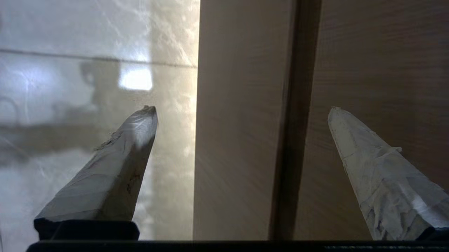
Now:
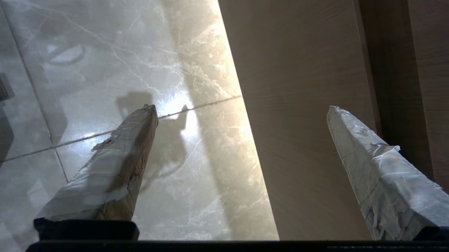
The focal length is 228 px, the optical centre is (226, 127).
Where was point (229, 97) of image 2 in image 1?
[190, 65]
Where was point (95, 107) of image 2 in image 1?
[42, 23]
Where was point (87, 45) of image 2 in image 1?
out of view
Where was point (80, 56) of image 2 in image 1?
out of view
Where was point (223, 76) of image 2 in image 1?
[190, 42]
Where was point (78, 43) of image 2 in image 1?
out of view
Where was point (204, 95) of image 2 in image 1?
[165, 54]
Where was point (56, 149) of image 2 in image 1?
out of view
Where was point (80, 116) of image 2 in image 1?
[20, 26]
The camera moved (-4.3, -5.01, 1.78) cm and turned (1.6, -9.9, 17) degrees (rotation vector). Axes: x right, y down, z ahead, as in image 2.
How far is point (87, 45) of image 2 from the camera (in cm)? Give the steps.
In image 1: out of view, so can't triangulate
Depth ~ 51.2 cm
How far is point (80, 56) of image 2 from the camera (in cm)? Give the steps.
In image 1: out of view, so can't triangulate
Depth ~ 51.0 cm
